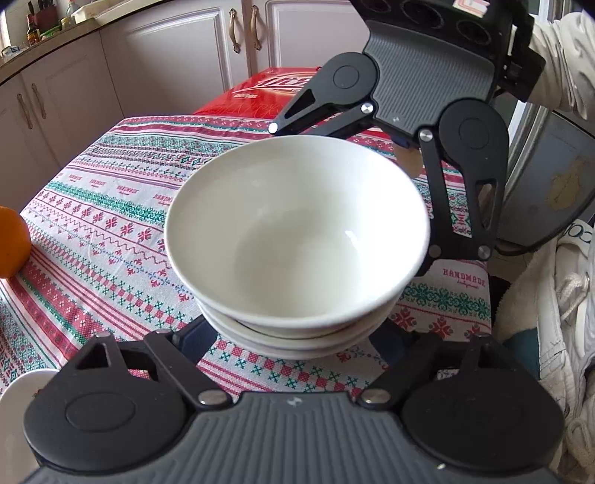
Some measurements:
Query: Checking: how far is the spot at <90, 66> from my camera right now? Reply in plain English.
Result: I'd say 654 millimeters.
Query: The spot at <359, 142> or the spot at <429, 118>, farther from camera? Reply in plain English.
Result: The spot at <359, 142> is further.
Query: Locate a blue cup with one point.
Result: I don't see any blue cup in this image.
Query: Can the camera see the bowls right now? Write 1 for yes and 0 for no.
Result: 1
